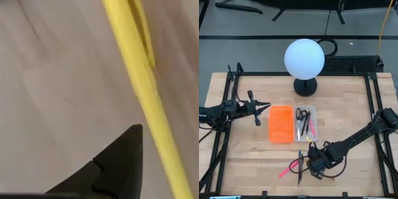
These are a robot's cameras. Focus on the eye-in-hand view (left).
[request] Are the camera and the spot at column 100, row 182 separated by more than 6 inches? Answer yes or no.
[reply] no
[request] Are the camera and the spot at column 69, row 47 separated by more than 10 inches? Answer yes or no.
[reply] no
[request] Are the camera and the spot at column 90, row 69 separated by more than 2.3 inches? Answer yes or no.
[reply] yes
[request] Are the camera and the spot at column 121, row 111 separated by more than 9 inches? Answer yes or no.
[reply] no
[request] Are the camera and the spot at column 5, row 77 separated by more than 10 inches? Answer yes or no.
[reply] no
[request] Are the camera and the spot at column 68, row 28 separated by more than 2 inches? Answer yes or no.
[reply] yes
